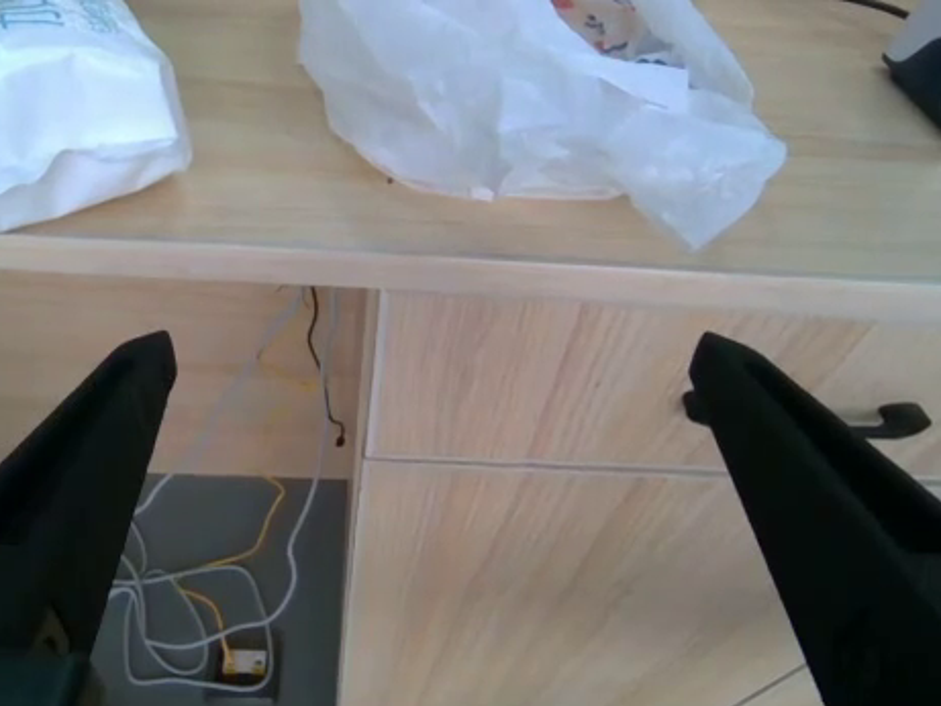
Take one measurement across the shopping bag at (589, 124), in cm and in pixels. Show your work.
Actual size ≈ 19.0 cm
Edge pixels: (329, 124), (762, 124)
Size in the image = 762 - 329 = 433 px
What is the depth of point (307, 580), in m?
1.18
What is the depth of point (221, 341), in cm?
101.3
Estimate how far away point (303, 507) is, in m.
1.26
